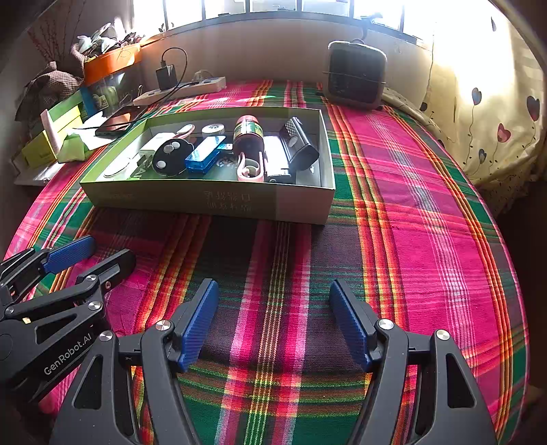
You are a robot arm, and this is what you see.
Say the depth of the surface at <128, 307>. Use millimetres. No need to be exact. Answer: Along the camera's viewing axis, the surface at <128, 307> is 113 mm out.
Say how far the surface at <328, 53> is from the surface at <128, 307>. Use millimetres. No need to be exact. Answer: distance from the surface at <328, 53> to the surface at <128, 307> is roughly 458 mm
How far from the camera would you say the surface at <245, 391> is? Use millimetres. No need to be exact. Answer: The surface at <245, 391> sits 87 mm from the camera.
Tell me which of the surface at <328, 53> and the surface at <147, 111> is more distant from the lens. Answer: Comparing how far the surface at <328, 53> and the surface at <147, 111> are from the camera, the farther is the surface at <147, 111>.
How far back from the lens is the surface at <152, 309>? Use millimetres. No need to be exact. Answer: The surface at <152, 309> is at a depth of 113 mm.
Depth estimate for the surface at <122, 281>, please. Use millimetres. No need to be exact. Answer: The surface at <122, 281> has a depth from the camera of 124 mm.
